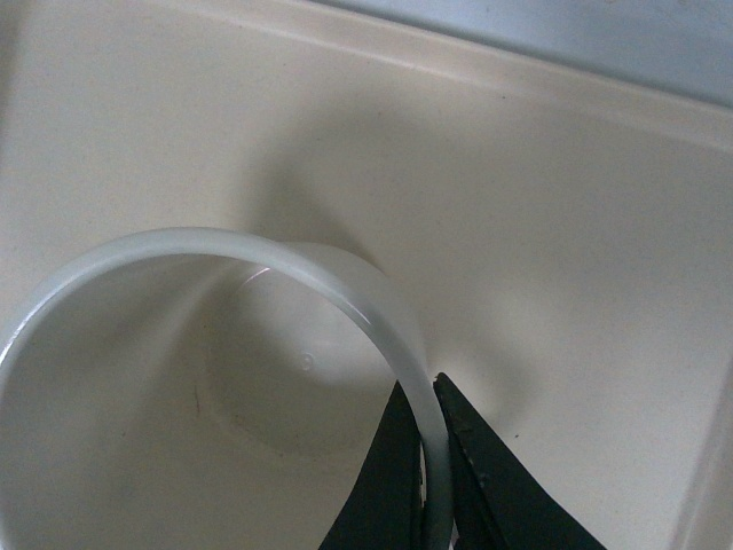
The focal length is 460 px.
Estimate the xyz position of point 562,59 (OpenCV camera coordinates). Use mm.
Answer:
(70, -80, 163)

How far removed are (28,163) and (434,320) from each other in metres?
0.17

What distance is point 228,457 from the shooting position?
0.15 meters

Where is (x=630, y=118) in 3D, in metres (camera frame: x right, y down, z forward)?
(0.095, -0.058, 0.163)

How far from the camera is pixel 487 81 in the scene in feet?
0.53

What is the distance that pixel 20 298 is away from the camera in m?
0.18

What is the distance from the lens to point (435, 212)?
0.17m

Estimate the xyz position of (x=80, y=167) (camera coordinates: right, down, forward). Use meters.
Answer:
(-0.110, -0.043, 0.173)

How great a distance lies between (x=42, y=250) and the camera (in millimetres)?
176

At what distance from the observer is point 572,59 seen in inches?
6.41

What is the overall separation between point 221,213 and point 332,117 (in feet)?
0.18

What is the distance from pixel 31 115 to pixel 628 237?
22.9 centimetres

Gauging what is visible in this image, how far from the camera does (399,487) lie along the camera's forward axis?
67 millimetres

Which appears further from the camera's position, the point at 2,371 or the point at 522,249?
the point at 522,249

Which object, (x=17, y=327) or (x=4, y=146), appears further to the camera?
(x=4, y=146)

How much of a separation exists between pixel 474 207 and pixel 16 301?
0.18 metres

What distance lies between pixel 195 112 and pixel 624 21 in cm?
16.0

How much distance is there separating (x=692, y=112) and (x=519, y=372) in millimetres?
110

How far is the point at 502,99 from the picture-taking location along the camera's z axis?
6.44 inches

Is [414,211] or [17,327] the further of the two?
[414,211]

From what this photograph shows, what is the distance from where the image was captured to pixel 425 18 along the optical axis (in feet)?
0.54
